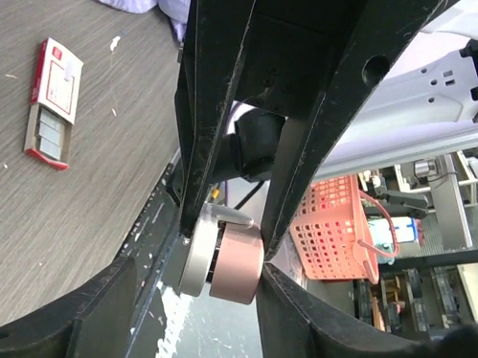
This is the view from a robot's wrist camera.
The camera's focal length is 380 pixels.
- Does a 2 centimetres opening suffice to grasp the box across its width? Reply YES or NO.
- NO
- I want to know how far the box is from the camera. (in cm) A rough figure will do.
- 33 centimetres
